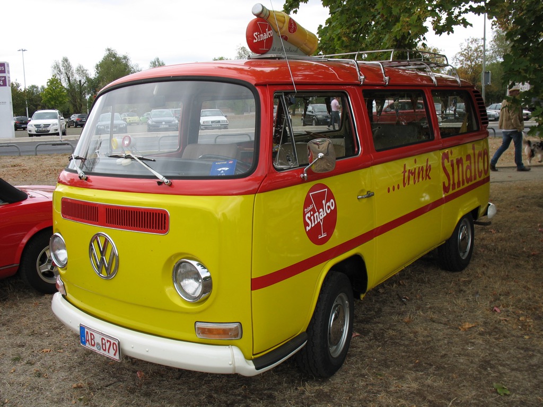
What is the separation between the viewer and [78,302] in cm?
350

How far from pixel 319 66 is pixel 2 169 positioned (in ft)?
43.5

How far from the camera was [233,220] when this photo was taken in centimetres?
279

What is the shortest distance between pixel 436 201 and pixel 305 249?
2.27 meters

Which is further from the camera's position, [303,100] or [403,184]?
[403,184]

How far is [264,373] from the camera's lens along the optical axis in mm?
3754

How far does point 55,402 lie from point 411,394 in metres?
2.42

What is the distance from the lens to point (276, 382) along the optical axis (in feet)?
11.9

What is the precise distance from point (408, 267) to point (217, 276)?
381 centimetres

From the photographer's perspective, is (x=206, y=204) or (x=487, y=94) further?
(x=487, y=94)

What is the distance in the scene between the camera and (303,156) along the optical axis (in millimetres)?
3434

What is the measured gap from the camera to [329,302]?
349 cm

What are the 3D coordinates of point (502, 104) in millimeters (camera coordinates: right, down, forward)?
(3998, -1708, 8781)

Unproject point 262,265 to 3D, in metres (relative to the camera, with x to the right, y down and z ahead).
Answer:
(-0.05, 0.35, 2.89)

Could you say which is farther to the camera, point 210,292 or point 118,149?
point 118,149

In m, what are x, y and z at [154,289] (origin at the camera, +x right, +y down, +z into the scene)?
(-0.69, 0.50, 2.98)

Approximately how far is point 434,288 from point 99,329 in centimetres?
359

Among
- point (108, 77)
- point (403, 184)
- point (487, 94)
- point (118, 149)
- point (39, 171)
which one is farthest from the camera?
point (108, 77)

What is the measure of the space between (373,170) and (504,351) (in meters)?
1.78

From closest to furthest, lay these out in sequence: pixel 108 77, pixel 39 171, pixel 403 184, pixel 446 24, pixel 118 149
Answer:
1. pixel 118 149
2. pixel 403 184
3. pixel 446 24
4. pixel 39 171
5. pixel 108 77

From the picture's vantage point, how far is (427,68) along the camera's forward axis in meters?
5.48

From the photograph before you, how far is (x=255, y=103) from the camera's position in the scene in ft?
10.2

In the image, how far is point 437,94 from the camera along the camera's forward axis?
208 inches
